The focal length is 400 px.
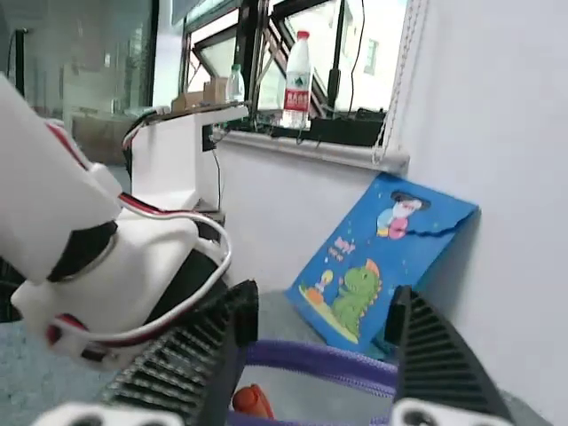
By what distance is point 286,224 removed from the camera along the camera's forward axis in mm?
957

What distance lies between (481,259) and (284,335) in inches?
11.29

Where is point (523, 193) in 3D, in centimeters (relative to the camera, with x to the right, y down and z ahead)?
(27.4, -2.4, 47.8)

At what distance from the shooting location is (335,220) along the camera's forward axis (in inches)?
31.09

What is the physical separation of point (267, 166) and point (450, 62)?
1.830ft

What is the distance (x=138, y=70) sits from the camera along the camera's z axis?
2369mm

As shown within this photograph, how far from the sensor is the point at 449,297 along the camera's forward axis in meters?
0.56

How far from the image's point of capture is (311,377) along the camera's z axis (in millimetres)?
483

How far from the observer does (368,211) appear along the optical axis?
2.092 feet

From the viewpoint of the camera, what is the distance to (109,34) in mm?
2285

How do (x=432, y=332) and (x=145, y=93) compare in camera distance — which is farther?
(x=145, y=93)

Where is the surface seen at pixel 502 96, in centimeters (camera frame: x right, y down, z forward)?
(26.3, -14.7, 50.3)

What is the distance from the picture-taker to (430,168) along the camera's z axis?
0.59m

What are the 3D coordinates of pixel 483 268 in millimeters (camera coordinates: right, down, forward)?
(246, 71, 519)

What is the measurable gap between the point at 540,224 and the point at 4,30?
268.2 centimetres

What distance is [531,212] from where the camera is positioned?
47.0 cm

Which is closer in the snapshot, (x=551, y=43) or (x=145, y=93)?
(x=551, y=43)

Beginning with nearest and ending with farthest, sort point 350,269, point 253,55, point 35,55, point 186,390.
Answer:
point 186,390 < point 350,269 < point 253,55 < point 35,55

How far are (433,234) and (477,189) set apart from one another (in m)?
0.08

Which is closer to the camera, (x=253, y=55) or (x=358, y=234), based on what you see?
(x=358, y=234)

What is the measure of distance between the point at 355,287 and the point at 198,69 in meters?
2.00

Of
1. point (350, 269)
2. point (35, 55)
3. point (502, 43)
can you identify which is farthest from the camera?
point (35, 55)

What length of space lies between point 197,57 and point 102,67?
1.850 feet
